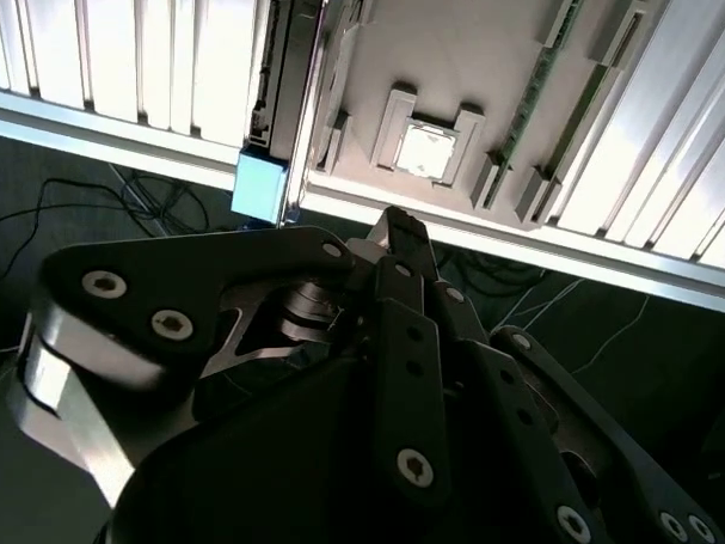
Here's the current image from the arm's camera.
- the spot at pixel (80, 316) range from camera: 7.0 cm
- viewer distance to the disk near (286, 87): 17.7 cm
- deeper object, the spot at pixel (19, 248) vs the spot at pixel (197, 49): The spot at pixel (19, 248)
